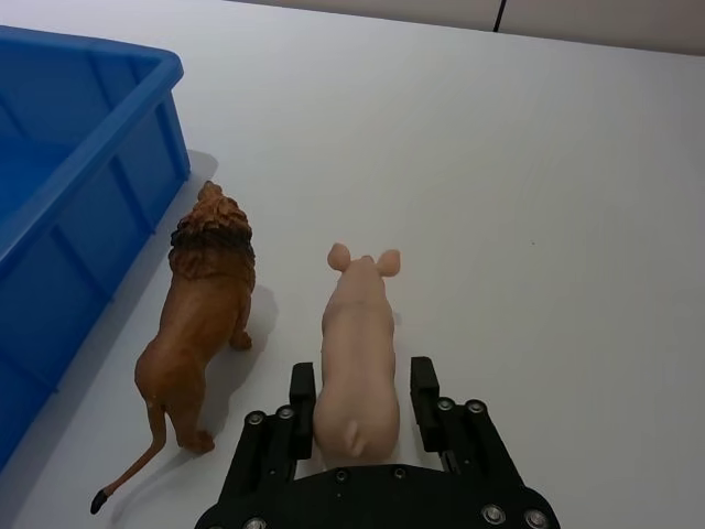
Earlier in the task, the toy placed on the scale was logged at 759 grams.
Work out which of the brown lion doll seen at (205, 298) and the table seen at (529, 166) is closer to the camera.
The brown lion doll.
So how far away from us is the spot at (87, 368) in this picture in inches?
7.6 in.
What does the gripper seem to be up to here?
It seems to be lining up to grasp the pink pig figure between its jaws.
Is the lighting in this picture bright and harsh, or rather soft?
The lighting is rather soft and slightly dim, with gentle shadows beside the objects.
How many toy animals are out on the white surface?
There are two toy animals on the surface.
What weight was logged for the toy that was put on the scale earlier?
The logged weight was 759 grams.
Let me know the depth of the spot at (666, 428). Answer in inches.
7.4 in.
